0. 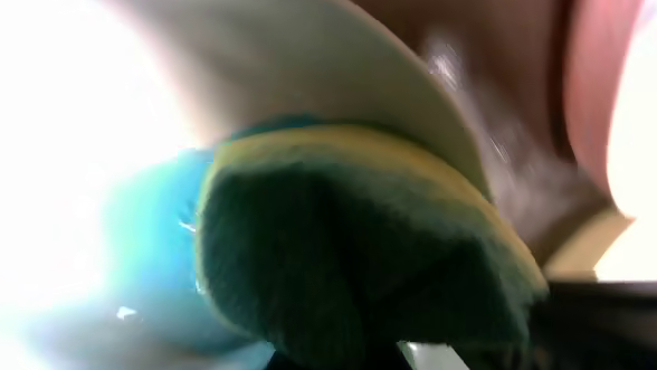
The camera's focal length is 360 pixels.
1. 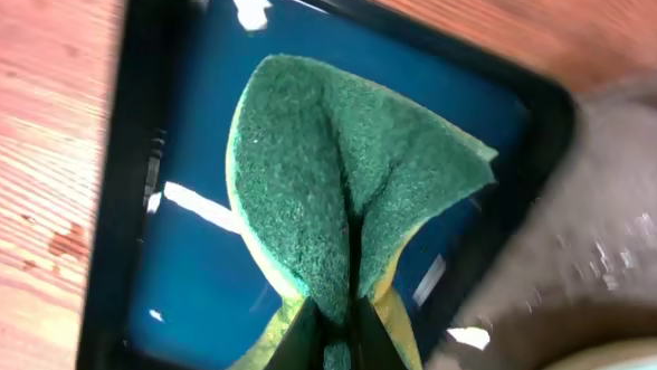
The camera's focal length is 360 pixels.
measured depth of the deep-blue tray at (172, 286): 23 centimetres.
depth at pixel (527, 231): 19 centimetres.
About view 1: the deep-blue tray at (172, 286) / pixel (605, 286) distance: 26 centimetres.
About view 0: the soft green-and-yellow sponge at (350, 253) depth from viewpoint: 7 centimetres.
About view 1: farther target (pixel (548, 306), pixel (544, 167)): Pixel (548, 306).
